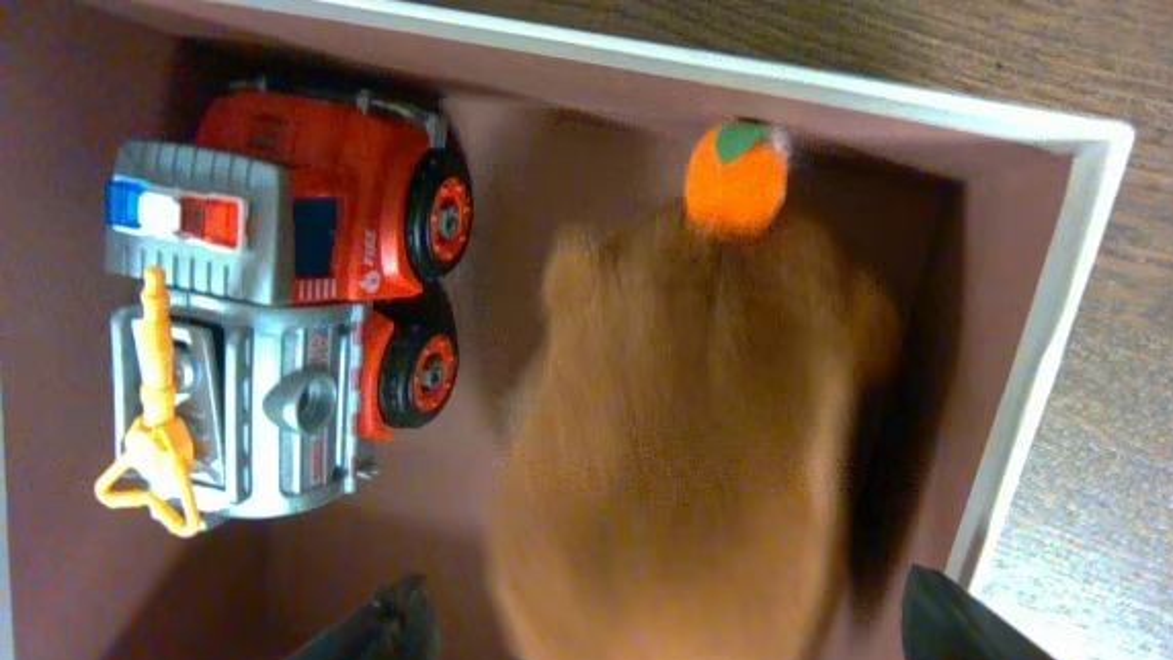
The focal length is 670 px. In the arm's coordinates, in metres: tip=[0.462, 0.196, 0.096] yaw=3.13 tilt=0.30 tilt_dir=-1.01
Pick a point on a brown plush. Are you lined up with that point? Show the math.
Brown plush: at (667, 531)
Spot straight below the gripper: (682, 511)
Offset right in the picture ~ -0.003 m
Offset up in the picture ~ -0.004 m
Picture right, in the arm's axes = (cos(yaw), sin(yaw)) = (cos(3.13), sin(3.13)) = (-1.000, 0.012)
Picture up, in the arm's axes = (-sin(yaw), cos(yaw)) = (-0.012, -1.000)
Move = offset right * picture right + offset up * picture up = -0.003 * (-1.000, 0.012) + (-0.004) * (-0.012, -1.000) = (0.003, 0.004) m
New position = tip + move = (0.462, 0.196) + (0.003, 0.004) = (0.465, 0.200) m
Distance to move = sqrt(0.003**2 + 0.004**2) = 0.005 m
Lined up (within 0.02 m)? 0.005 < 0.02, so yes
